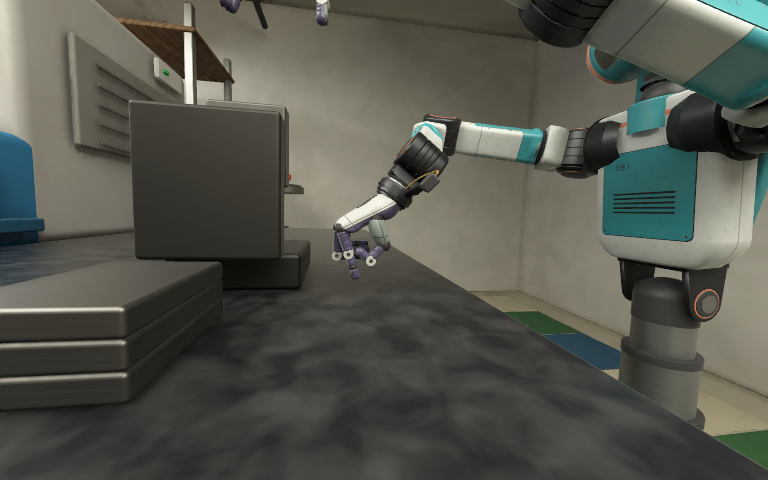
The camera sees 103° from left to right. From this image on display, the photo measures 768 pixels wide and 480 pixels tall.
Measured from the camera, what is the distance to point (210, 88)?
10.779 ft

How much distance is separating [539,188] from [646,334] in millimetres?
3560

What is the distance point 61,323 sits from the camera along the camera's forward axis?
0.622 ft

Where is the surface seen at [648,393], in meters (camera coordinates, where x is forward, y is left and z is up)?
(0.575, -0.495, -0.287)

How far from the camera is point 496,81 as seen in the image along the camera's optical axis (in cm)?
379.8

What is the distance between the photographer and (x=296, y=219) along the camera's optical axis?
11.678 feet

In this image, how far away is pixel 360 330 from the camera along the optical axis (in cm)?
34.0

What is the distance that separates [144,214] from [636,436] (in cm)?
52.1

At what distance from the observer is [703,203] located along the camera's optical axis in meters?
0.475

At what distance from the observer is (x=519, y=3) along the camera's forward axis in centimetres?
36.5

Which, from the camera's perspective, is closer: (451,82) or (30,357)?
(30,357)

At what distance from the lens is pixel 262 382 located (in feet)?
0.763

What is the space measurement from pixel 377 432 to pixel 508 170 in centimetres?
420.0

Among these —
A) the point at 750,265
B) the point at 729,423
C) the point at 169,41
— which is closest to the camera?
the point at 729,423

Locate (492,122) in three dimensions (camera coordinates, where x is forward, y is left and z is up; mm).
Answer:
(3840, -1356, 1468)

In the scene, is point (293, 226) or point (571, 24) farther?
point (293, 226)

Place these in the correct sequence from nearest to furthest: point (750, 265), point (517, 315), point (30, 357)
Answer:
point (30, 357) → point (750, 265) → point (517, 315)

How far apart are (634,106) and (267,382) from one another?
2.363ft

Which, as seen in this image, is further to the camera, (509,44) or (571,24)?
(509,44)

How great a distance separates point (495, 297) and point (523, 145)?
3.330 m

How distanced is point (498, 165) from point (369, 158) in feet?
5.414

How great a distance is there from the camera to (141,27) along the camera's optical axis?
2092 millimetres

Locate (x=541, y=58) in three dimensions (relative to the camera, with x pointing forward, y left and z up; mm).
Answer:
(3758, -1926, 2220)
